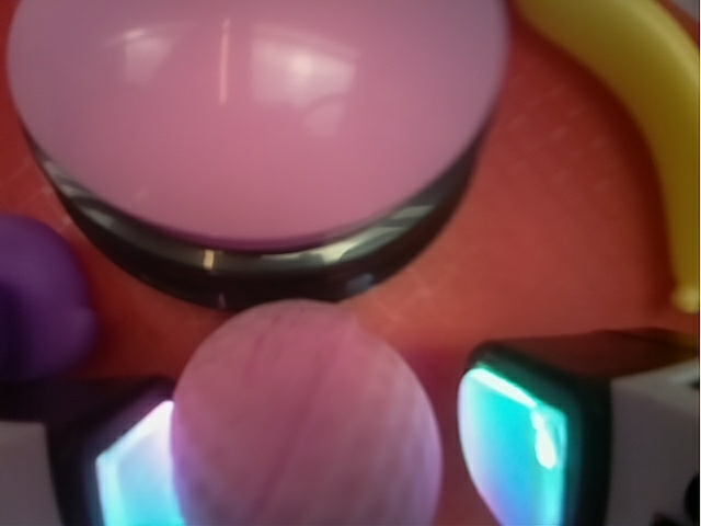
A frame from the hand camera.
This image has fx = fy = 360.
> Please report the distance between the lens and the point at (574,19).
2.9 inches
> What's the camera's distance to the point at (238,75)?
1.8 inches
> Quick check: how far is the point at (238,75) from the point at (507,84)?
2.9 inches
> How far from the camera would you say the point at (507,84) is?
3.5 inches
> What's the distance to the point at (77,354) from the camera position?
2.5 inches
